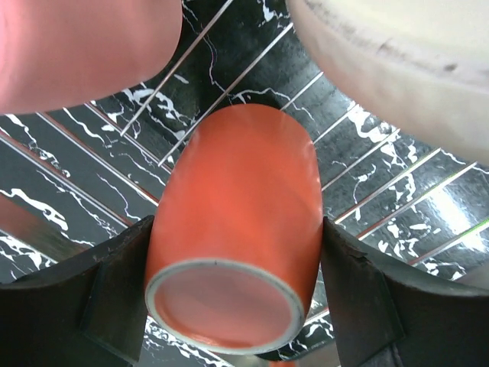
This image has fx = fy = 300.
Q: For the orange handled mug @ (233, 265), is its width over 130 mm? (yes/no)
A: No.
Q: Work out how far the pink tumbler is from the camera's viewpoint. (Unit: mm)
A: 79 mm.
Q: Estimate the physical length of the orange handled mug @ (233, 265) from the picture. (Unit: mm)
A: 114 mm.
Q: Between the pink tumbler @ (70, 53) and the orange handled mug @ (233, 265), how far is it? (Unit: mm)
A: 74 mm.
